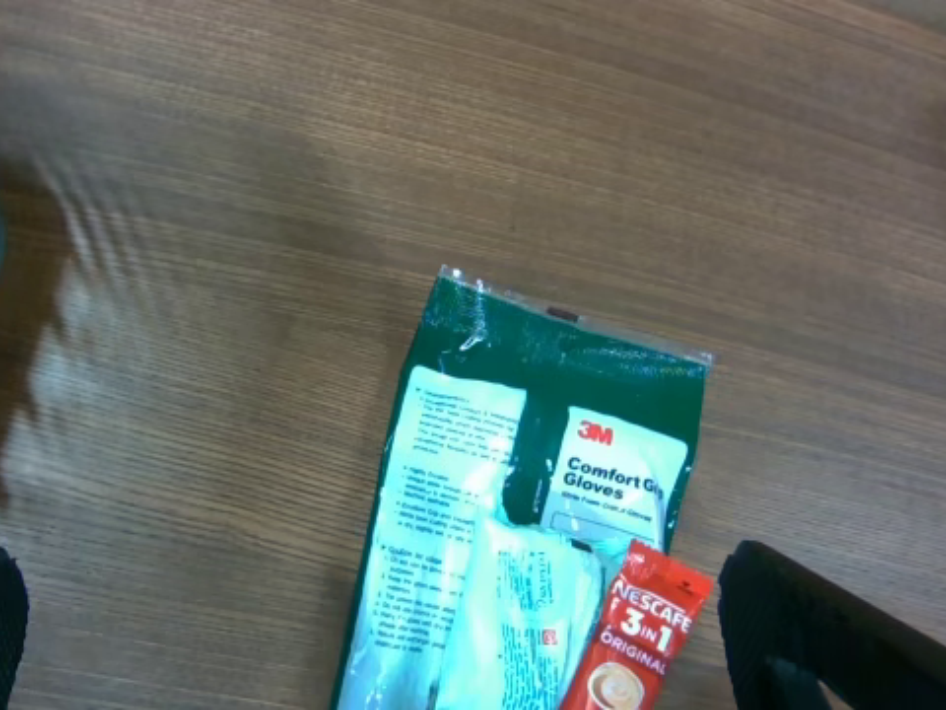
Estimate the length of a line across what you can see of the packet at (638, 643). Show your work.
Real size ≈ 2.7 cm
Edges: (599, 625), (670, 659)
Apparent size = √((670 - 599)² + (659 - 625)²) = 79 px
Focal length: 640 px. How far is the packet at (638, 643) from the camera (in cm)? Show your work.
Distance = focal length · real size / apparent size = 640 · 2.7 / 79 = 21.9 cm
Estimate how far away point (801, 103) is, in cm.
36.1
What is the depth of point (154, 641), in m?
0.255
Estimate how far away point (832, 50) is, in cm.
37.2
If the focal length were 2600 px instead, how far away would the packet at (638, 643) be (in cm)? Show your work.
Distance = focal length · real size / apparent size = 2600 · 2.7 / 79 = 88.9 cm
